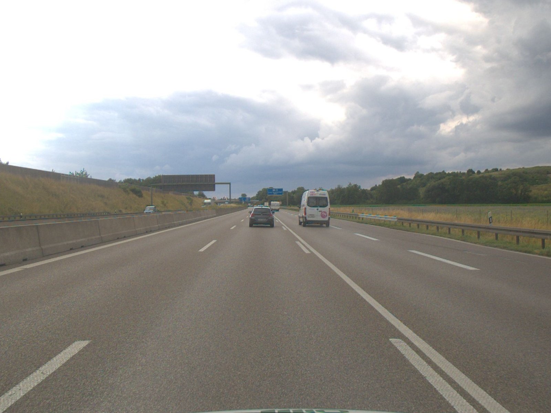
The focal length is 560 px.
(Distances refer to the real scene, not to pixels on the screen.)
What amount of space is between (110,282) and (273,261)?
18.3ft

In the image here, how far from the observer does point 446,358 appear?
590 cm

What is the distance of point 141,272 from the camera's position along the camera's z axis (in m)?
13.2

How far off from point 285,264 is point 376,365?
9818 millimetres

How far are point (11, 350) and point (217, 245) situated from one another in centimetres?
1609

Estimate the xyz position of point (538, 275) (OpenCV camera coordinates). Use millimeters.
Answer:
(6259, 1565, 13254)

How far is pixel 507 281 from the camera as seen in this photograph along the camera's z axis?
12.2 metres

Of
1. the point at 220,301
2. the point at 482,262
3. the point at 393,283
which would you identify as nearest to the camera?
the point at 220,301

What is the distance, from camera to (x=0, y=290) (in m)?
10.3

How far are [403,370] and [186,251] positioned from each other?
14.3m

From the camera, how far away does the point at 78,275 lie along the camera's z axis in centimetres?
1250

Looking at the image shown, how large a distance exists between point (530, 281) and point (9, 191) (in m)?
76.2

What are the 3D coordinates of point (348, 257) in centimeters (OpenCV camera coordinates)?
(234, 157, 1790)

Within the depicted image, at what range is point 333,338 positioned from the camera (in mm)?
6718

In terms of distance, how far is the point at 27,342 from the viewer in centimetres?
642

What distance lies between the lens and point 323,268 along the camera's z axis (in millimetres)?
14386

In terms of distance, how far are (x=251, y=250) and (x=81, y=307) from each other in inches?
458

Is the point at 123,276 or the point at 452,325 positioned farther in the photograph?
the point at 123,276

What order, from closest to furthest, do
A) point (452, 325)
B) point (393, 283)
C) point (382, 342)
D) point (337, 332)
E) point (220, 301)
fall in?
point (382, 342)
point (337, 332)
point (452, 325)
point (220, 301)
point (393, 283)

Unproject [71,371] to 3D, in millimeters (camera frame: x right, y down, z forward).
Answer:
(-1934, 1491, 5283)

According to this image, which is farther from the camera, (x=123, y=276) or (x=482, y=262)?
(x=482, y=262)

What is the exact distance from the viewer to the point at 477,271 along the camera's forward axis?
14206mm

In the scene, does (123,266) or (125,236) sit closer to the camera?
(123,266)
